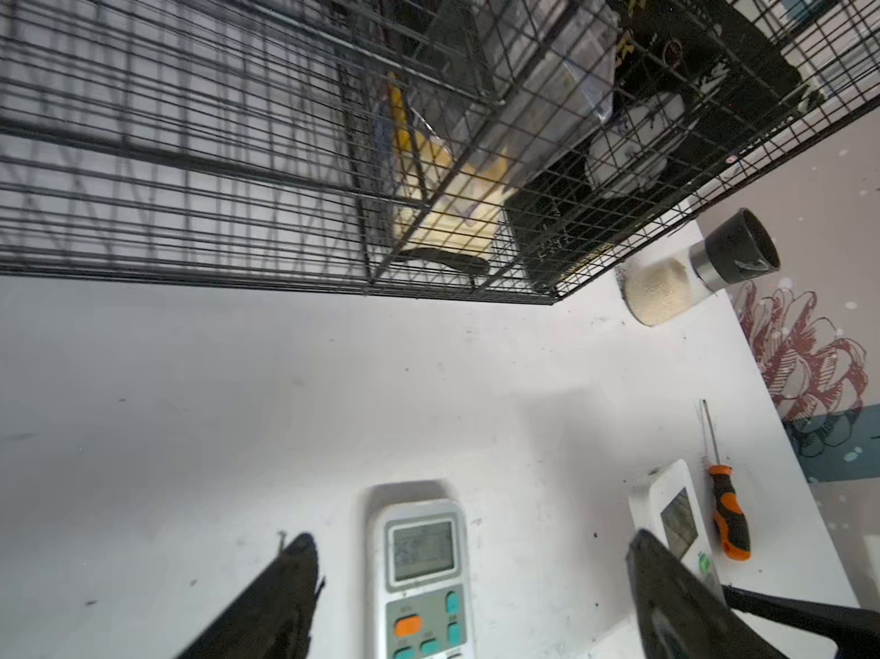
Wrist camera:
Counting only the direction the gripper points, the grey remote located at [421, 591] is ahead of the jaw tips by 5.6 centimeters.
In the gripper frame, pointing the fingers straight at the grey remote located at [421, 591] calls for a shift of 2.4 centimeters to the left and 10.9 centimeters down.
